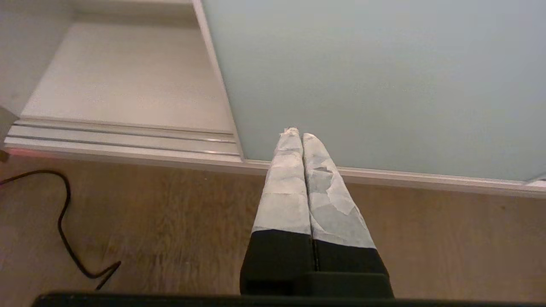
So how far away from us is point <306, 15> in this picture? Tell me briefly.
363 mm from the camera.
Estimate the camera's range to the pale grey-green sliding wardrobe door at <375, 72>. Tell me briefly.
I'd estimate 448 mm.
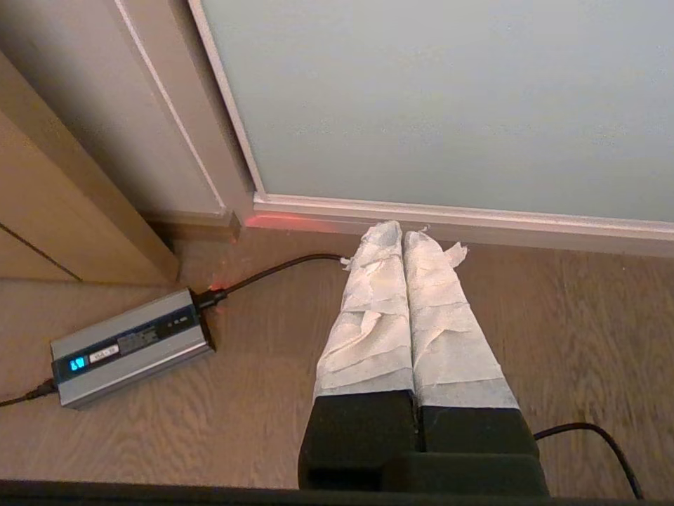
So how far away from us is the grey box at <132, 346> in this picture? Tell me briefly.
688 mm from the camera.
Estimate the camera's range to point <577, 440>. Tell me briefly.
I'd estimate 648 mm.
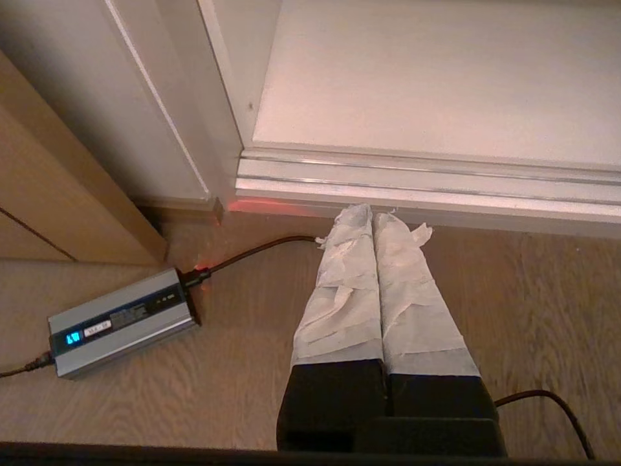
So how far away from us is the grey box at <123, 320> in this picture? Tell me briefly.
689 mm from the camera.
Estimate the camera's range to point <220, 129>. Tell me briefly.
I'd estimate 687 mm.
